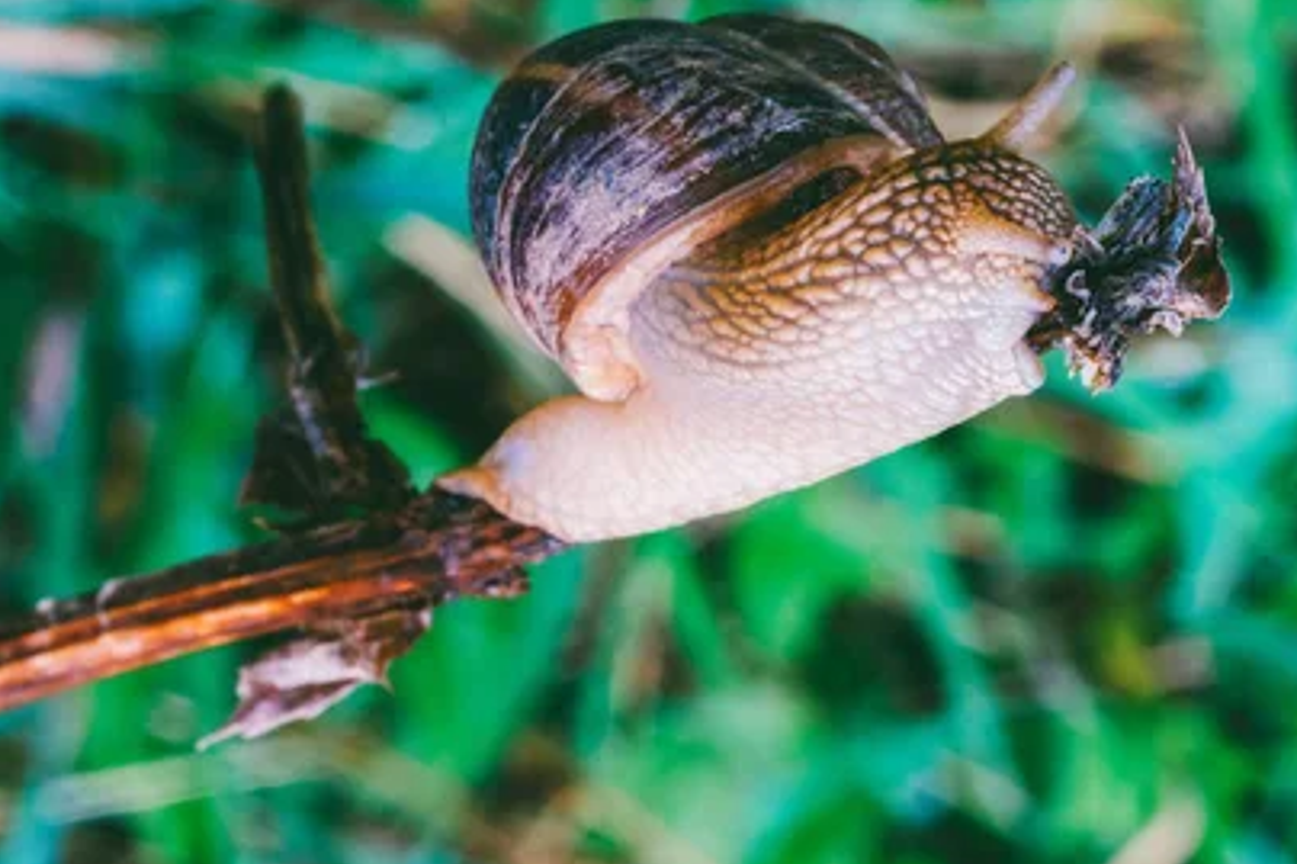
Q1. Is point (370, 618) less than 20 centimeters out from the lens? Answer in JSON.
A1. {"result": true}

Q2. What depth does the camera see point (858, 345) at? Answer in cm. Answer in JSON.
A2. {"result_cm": 12.0}

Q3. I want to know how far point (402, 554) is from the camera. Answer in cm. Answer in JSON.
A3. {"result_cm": 12.7}

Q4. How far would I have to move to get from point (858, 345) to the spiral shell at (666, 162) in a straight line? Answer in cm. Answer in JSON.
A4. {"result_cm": 1.6}

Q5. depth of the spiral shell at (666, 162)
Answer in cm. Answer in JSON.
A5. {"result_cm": 12.1}

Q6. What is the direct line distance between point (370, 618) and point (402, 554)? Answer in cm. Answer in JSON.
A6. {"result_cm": 0.5}

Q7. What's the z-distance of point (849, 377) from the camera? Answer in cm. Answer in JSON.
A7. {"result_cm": 12.2}

